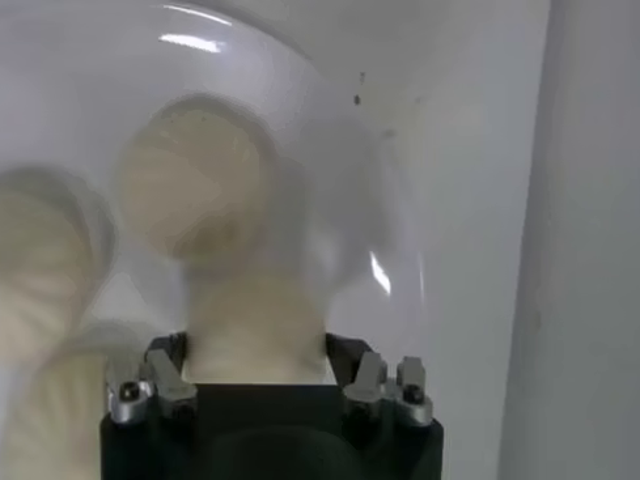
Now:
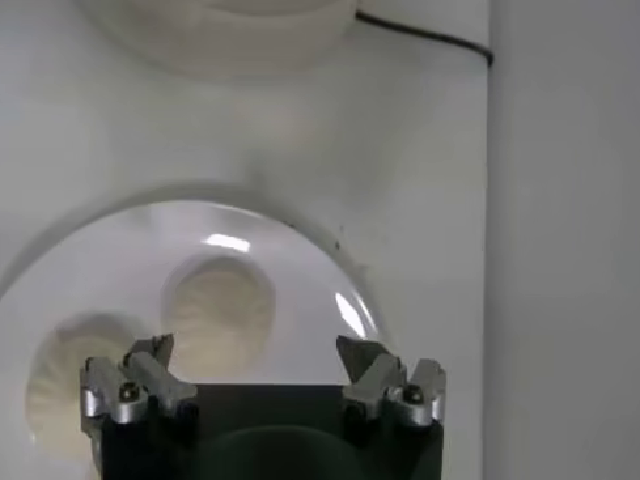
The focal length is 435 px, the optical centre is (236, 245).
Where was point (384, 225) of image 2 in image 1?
[417, 80]
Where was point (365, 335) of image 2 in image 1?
[389, 218]
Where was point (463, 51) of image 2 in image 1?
out of view
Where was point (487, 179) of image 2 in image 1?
[547, 34]
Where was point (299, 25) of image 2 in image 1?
out of view
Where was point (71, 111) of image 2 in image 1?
out of view
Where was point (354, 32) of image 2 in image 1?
out of view
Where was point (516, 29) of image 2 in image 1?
out of view
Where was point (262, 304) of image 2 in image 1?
[257, 169]
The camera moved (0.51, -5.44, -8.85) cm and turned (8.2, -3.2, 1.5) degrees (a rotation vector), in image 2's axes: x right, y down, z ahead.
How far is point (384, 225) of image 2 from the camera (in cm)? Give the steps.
In image 1: (417, 80)
Lens distortion: small
With the camera's turn undone = (417, 80) rotated by (-8.2, 3.2, -1.5) degrees = (434, 140)
Disparity in y = 140 - 225 = -85 px
Pixels from centre = 140 - 245 = -105 px
Depth = (focal length * move down - pixels from centre * move ahead) / disparity = (435 * (-5.44) - (-105) * (-8.85)) / (-85) = (-2366.4 - 929.25) / (-85) = -3295.65 / (-85) = 38.8 cm
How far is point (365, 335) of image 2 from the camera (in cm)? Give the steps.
In image 1: (389, 218)
Lens distortion: small
With the camera's turn undone = (389, 218) rotated by (-8.2, 3.2, -1.5) degrees = (417, 276)
Disparity in y = 276 - 335 = -59 px
Pixels from centre = 276 - 245 = 31 px
Depth = (focal length * move down - pixels from centre * move ahead) / disparity = (435 * (-5.44) - 31 * (-8.85)) / (-59) = (-2366.4 - (-274.35)) / (-59) = -2092.05 / (-59) = 35.5 cm
